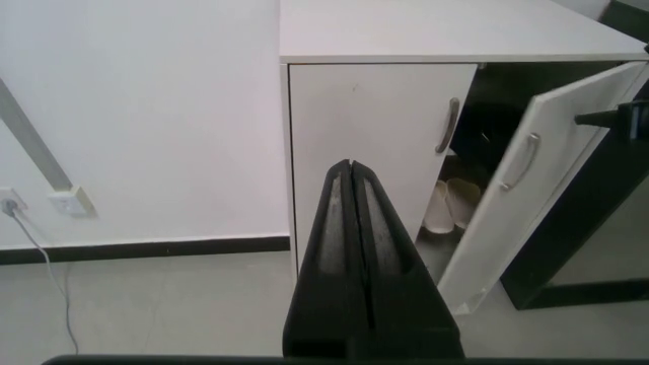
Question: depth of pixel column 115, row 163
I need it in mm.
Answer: 776 millimeters

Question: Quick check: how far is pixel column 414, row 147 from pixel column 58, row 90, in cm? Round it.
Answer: 68 centimeters

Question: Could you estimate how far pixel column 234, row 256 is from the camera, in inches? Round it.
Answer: 40 inches

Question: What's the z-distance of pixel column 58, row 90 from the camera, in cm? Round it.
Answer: 65 centimeters

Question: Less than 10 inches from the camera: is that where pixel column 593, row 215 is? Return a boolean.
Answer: false

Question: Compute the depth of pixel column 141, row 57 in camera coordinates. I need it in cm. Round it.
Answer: 62 centimeters

